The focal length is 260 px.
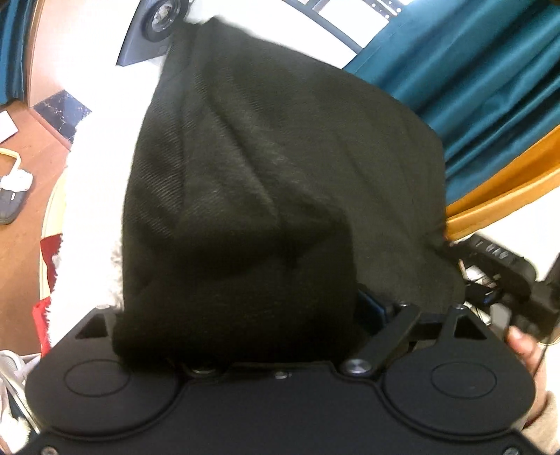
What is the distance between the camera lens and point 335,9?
4.519 ft

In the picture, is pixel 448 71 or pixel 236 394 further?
pixel 448 71

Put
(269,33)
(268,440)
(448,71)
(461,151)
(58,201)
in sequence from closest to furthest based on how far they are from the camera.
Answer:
(268,440) → (58,201) → (448,71) → (461,151) → (269,33)

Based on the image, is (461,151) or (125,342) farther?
(461,151)

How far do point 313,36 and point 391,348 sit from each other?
214.7 centimetres

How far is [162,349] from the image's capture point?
60 millimetres

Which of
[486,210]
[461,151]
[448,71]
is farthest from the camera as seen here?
[486,210]

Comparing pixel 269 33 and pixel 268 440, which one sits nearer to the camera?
pixel 268 440

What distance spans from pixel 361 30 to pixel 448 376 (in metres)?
2.136

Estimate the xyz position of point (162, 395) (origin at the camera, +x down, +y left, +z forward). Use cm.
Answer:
(3.8, 2.7, 4.6)

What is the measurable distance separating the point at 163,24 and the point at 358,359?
2.196 metres

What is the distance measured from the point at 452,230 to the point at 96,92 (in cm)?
203.1

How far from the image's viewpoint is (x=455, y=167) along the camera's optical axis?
19.86 inches

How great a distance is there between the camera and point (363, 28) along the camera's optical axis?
145.0cm

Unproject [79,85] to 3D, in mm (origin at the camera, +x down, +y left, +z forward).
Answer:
(-935, 1331, 1120)

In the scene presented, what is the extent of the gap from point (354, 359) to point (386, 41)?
536 millimetres

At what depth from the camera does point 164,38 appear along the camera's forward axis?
1.504 meters

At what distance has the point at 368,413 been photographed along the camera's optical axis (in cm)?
4.4

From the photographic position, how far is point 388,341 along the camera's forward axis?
6.9 cm

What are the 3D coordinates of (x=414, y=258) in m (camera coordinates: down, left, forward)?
(0.025, -0.110, 0.200)

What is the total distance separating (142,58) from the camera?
151.0 centimetres

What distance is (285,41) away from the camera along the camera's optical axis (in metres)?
1.652

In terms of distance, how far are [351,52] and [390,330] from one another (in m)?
2.154
